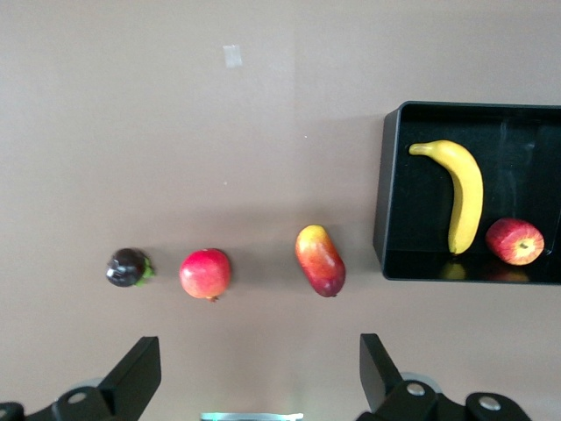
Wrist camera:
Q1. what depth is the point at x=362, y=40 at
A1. ~49.3 cm

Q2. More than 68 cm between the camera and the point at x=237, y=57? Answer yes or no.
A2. No

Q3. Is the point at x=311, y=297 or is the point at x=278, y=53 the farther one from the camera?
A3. The point at x=311, y=297

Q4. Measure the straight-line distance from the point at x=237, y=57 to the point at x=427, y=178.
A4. ~34.8 cm

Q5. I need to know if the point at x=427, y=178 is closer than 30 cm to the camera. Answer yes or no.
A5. No

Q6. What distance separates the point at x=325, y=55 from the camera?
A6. ~49.8 cm

